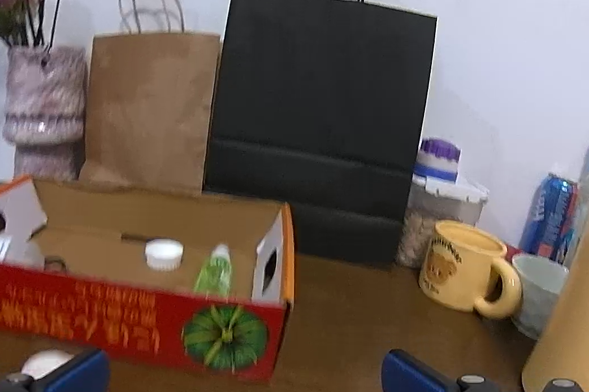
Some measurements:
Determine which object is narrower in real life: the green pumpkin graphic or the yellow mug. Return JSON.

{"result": "green pumpkin graphic"}

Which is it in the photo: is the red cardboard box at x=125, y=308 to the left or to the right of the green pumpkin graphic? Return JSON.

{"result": "left"}

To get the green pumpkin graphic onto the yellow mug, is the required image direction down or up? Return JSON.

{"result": "up"}

